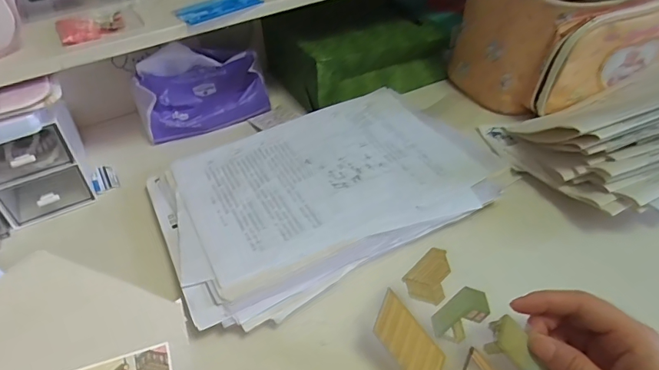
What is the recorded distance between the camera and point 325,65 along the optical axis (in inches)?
21.04

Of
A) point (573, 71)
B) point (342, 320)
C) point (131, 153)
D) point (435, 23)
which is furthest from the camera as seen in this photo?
point (435, 23)

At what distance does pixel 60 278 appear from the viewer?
7.21 inches

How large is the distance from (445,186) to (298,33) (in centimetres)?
27.6

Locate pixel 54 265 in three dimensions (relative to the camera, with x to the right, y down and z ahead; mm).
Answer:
(-109, 32, 183)

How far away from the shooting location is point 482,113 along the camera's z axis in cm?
55.5

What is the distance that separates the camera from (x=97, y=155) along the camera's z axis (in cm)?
54.1

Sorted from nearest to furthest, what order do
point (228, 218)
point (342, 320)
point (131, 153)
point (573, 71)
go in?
point (342, 320) → point (228, 218) → point (573, 71) → point (131, 153)

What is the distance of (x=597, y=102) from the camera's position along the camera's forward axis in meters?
0.485

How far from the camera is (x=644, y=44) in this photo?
0.479 metres

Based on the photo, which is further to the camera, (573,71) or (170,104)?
(170,104)

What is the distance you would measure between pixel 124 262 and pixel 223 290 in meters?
0.121

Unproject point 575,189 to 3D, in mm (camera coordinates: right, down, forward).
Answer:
(223, 5, 419)

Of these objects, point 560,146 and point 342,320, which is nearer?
point 342,320

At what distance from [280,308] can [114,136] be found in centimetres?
35.9

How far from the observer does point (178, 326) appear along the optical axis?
215mm

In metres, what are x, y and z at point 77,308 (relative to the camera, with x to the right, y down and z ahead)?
(-0.101, 0.050, 0.186)

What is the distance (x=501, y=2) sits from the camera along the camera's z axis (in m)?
0.496

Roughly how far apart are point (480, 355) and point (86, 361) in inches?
8.98

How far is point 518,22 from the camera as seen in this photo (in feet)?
1.594

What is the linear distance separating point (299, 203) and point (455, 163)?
0.158m

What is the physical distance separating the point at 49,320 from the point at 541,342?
27.2 centimetres

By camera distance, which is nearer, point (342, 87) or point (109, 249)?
point (109, 249)
